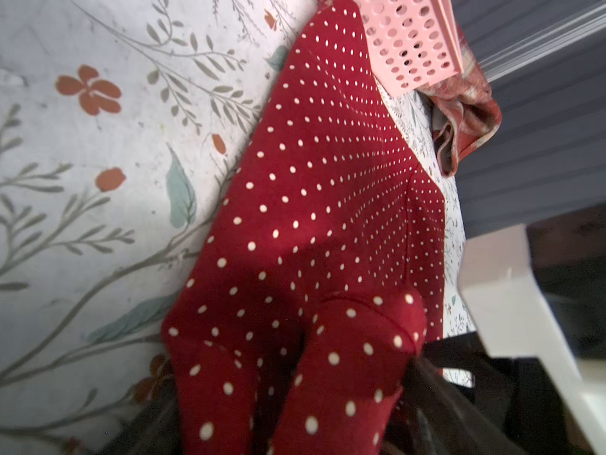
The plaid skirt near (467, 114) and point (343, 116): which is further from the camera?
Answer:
plaid skirt near (467, 114)
